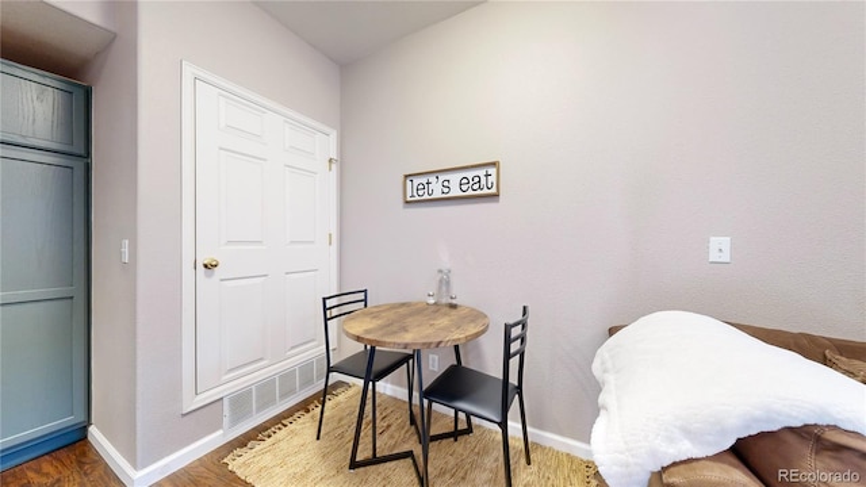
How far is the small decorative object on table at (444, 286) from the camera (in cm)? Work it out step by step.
Edge pixels: (443, 268), (442, 304)
Actual size ≈ 23.4 cm
Apparent size = √((443 - 442)² + (304 - 268)²) = 36 px
Focal length ≈ 300 px
Depth = focal length · actual size / apparent size = 300 · 23.4 / 36 = 195.0 cm
